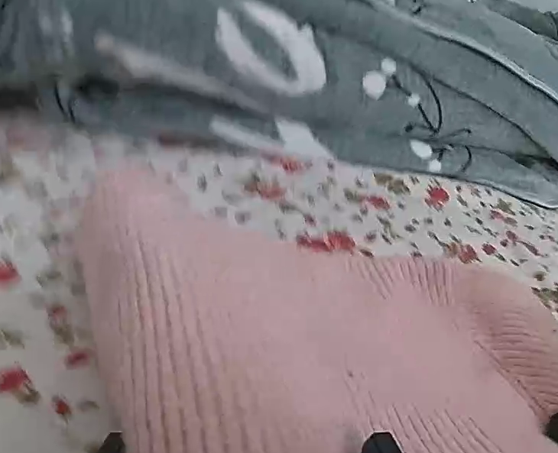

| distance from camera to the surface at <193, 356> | 4.8 inches |
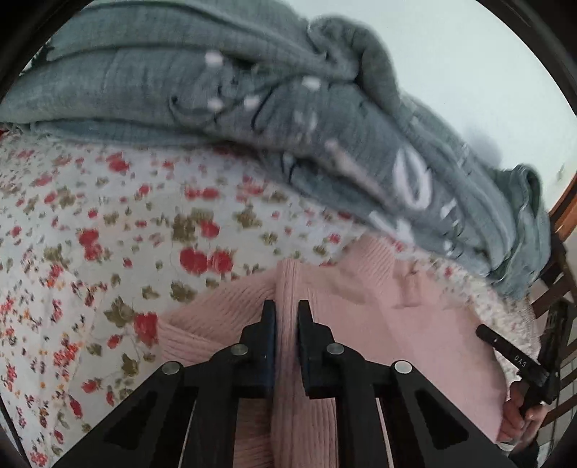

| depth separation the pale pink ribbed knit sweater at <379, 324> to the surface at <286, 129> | 1.1 inches |
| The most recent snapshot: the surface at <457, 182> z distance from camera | 10.0 inches |
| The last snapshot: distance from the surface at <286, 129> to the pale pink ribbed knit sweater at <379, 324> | 7.8 inches |
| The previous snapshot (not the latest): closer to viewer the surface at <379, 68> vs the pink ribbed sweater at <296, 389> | The pink ribbed sweater at <296, 389> |
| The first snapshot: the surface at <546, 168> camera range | 19.1 inches |
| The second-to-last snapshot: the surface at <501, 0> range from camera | 26.9 inches |
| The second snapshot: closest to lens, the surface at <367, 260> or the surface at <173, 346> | The surface at <173, 346> |
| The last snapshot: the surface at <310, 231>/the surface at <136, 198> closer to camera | The surface at <136, 198> |
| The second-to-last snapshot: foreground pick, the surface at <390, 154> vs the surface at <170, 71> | The surface at <170, 71> |
